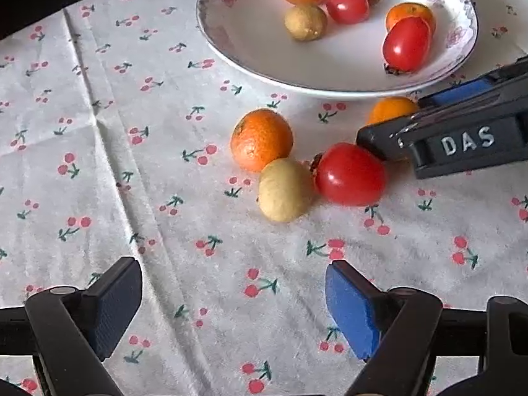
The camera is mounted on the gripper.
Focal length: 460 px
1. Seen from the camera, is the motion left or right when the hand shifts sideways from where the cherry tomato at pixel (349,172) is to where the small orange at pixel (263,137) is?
Left.
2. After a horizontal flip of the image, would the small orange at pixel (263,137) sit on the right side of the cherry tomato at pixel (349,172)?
Yes.
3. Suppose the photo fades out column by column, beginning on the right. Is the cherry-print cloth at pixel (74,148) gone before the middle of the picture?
No.
